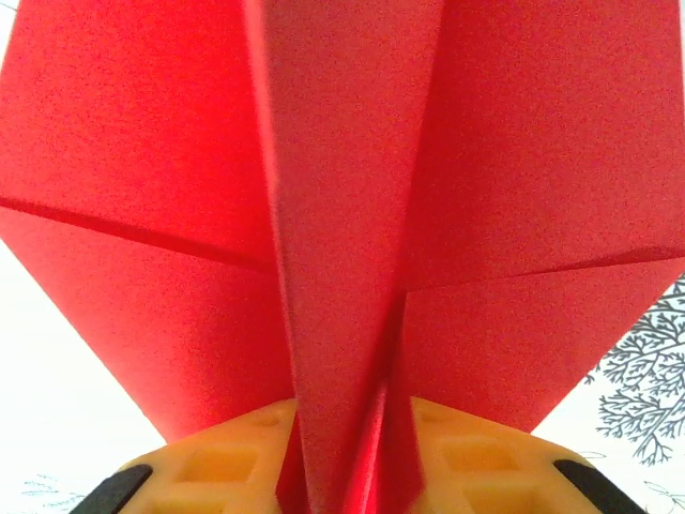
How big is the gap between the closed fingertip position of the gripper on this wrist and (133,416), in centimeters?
5.1

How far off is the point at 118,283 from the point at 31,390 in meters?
0.048

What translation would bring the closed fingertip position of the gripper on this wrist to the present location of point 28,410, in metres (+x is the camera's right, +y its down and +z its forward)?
(-0.076, 0.001, 0.004)

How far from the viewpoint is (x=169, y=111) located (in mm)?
64

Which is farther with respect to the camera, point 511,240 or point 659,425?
point 659,425

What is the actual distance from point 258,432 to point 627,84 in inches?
3.27

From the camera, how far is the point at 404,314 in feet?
0.246

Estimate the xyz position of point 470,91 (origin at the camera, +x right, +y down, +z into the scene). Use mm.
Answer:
(20, -26, 65)

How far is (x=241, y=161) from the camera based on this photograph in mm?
67

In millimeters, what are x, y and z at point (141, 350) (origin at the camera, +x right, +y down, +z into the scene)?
(-39, 18, 79)

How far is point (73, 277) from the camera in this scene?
0.073 meters

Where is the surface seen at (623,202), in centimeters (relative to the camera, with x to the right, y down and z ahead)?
(4.9, -1.0, 7.3)

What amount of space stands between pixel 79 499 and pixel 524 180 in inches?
4.99

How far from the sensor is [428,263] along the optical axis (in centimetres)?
7.2

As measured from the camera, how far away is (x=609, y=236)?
76mm

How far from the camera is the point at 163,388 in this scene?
0.082 metres

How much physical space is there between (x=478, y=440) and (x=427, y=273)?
3.0cm

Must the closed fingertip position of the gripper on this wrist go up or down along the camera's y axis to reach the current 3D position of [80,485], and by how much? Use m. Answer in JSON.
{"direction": "down", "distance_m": 0.021}

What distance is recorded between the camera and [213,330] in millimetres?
76

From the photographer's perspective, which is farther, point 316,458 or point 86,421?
point 86,421

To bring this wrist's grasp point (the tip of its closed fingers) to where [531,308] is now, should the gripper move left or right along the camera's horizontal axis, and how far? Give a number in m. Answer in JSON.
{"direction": "right", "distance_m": 0.034}

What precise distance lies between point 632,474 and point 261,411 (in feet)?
0.286

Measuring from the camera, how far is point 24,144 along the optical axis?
6.7 centimetres

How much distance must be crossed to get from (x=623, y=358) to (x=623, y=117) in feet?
0.169

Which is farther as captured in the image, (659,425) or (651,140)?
(659,425)
